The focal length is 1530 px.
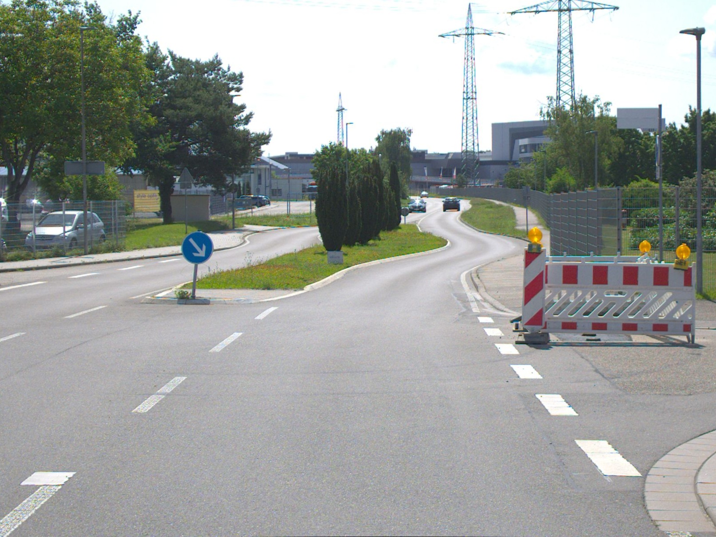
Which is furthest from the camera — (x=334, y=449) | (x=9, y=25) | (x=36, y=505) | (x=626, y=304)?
(x=9, y=25)

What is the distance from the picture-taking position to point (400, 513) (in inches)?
324

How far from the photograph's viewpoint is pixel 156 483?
918 centimetres

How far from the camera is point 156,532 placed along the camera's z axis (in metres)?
7.71

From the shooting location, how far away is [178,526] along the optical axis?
313 inches

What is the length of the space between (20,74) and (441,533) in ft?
200

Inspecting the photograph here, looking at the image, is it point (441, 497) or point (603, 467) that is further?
point (603, 467)

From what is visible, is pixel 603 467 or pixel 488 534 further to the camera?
pixel 603 467

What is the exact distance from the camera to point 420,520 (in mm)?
8149

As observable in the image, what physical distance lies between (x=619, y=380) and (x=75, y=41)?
53.6m

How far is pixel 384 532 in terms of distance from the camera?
25.8 feet

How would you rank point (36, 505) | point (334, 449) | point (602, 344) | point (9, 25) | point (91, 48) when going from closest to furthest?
point (36, 505) < point (334, 449) < point (602, 344) < point (9, 25) < point (91, 48)

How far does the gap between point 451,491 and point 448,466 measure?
972mm

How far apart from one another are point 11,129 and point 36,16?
5473 millimetres

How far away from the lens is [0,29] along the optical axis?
6680 centimetres

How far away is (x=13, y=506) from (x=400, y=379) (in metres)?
7.26

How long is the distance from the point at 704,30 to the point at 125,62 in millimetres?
42138

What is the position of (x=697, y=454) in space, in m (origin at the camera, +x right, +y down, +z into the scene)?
(2.33, 1.27, 10.53)

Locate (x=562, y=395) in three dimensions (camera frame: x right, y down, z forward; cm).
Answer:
(186, 115, 1398)

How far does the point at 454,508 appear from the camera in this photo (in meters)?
8.50

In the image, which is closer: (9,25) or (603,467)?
(603,467)

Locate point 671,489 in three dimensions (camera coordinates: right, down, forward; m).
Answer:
(1.87, 1.31, 9.15)

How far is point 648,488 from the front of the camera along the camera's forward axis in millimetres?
9183
